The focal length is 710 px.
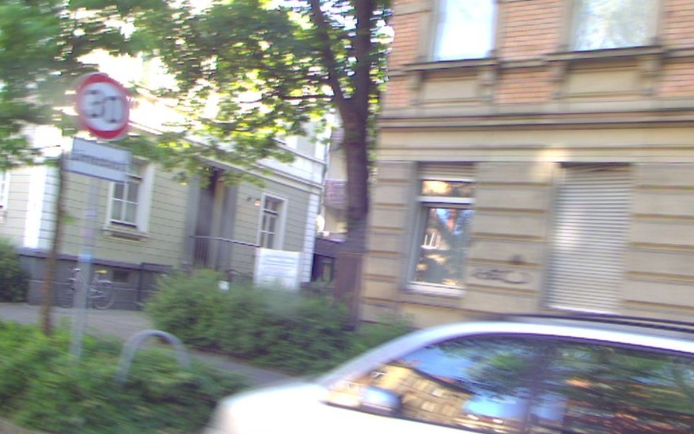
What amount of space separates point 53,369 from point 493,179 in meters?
6.89

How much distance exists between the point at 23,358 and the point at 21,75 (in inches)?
119

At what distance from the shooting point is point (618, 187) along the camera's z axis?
33.3ft

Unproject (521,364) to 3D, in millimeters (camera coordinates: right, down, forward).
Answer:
(884, 715, 3508)

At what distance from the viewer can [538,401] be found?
3315 mm

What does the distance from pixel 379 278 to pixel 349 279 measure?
0.60 meters

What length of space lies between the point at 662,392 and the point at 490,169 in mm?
8102

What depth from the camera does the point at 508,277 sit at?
1056cm

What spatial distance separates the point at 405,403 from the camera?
383 cm

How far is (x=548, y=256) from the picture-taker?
10.4 meters

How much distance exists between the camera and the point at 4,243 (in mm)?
16284

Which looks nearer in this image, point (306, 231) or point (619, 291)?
point (619, 291)

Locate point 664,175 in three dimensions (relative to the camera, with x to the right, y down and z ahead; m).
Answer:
(4.30, -0.54, 9.60)

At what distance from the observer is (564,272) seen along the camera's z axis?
10.4m

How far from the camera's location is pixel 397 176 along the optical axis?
11842mm

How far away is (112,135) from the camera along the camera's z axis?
6.73 meters

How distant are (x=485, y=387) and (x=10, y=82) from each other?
6576 mm

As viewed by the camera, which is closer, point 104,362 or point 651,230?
point 104,362

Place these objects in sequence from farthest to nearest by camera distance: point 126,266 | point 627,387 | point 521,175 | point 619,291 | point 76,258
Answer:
point 126,266 → point 76,258 → point 521,175 → point 619,291 → point 627,387

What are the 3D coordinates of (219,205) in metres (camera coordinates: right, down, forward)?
(-4.01, -0.31, 22.69)

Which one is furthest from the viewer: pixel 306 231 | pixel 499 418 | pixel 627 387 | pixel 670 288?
pixel 306 231

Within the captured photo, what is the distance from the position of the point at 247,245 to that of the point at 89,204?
20.1 feet

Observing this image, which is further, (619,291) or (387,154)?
(387,154)
